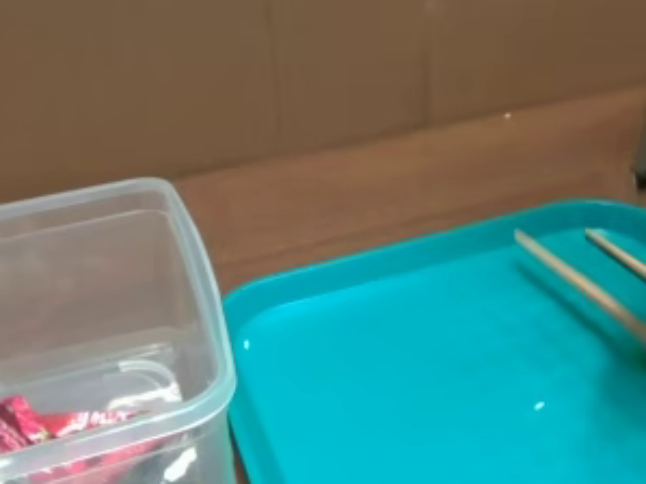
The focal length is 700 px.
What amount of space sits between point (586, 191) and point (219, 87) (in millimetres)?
306

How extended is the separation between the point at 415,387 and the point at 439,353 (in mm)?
29

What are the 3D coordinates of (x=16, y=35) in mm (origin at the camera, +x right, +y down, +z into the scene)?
(-230, -155, 521)

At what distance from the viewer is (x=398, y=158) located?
615 millimetres

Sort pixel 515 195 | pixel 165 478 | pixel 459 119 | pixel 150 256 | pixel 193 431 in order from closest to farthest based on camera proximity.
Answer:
pixel 193 431
pixel 165 478
pixel 150 256
pixel 515 195
pixel 459 119

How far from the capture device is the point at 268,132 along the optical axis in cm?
62.2

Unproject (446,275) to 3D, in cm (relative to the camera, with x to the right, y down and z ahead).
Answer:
(7.7, 2.1, 44.3)

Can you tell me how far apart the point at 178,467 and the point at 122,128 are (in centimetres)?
39.3

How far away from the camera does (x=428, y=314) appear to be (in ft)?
1.351

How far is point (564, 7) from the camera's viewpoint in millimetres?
663

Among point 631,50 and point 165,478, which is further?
point 631,50

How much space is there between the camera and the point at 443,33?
2.081 ft

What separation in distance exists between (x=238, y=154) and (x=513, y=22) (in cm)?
28.1

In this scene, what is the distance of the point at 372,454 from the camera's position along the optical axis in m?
0.324

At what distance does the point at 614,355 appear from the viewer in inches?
14.51

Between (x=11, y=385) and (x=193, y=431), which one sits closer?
(x=193, y=431)

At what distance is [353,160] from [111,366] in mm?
308

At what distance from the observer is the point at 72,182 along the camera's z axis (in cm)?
58.5

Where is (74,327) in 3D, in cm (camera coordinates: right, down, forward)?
(-13.5, 4.6, 37.6)

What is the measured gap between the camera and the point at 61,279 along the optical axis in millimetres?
359

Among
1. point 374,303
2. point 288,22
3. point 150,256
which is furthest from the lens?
point 288,22

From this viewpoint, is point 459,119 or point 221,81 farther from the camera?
point 459,119

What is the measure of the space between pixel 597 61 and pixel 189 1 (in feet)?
1.336
